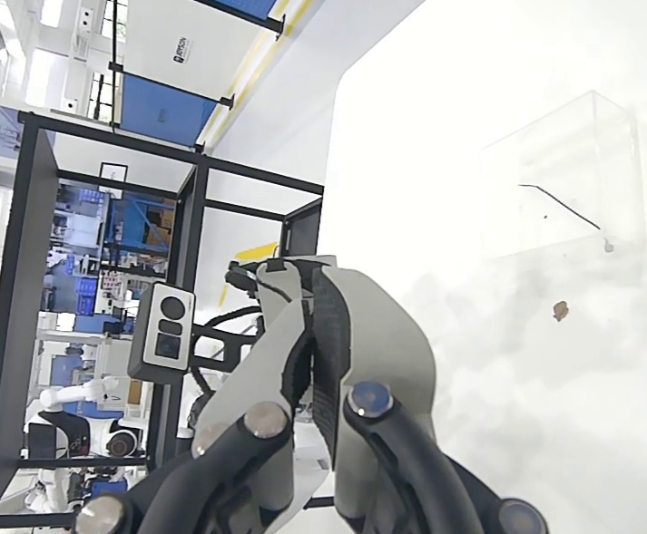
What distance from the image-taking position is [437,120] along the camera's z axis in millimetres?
474

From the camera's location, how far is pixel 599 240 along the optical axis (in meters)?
0.289

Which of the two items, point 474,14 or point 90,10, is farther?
point 90,10

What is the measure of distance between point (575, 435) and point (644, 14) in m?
0.287

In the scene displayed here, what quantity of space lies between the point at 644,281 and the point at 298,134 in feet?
7.771

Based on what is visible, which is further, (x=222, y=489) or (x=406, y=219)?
(x=406, y=219)

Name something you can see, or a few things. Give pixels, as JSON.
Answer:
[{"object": "small clear plastic box", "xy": [612, 132]}]

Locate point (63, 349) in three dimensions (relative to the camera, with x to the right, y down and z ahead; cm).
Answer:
(-230.9, 75.0, 390.4)

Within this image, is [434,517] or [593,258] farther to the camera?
[593,258]

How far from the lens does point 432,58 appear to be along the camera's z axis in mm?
499

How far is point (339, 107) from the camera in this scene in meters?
0.716

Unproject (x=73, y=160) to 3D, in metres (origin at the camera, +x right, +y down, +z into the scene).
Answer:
(-1.745, -0.734, 3.058)

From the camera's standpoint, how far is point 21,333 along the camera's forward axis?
88.5 centimetres

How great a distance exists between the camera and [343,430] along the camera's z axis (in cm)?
8.2

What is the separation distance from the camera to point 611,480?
0.258 metres

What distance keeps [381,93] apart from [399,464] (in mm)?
591

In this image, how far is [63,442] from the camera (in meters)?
2.203

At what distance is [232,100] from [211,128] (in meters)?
0.452
